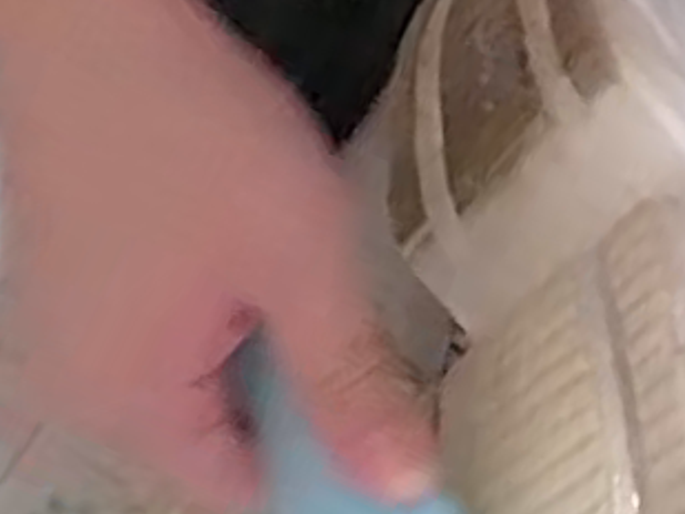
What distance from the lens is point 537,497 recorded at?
286 mm

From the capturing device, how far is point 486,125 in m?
0.356

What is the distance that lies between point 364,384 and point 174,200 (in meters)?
0.059

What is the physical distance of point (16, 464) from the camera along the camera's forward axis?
0.591 meters

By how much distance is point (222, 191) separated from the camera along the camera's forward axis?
11.35 inches

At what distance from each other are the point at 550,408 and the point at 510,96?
0.311 ft

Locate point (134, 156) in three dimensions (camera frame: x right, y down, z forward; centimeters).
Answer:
(-4.6, -2.2, 29.9)

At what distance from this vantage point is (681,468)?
0.822ft

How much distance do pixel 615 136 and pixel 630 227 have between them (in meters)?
0.046

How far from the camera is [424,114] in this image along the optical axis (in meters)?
0.395

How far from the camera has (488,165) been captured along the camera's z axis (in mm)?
352

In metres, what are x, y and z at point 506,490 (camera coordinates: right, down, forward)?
(0.038, 0.054, 0.295)

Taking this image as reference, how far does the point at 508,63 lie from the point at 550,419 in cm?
10.9

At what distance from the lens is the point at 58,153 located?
1.007ft

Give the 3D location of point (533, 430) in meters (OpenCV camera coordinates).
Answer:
(0.044, 0.040, 0.292)

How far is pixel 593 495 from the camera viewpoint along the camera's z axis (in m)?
0.273
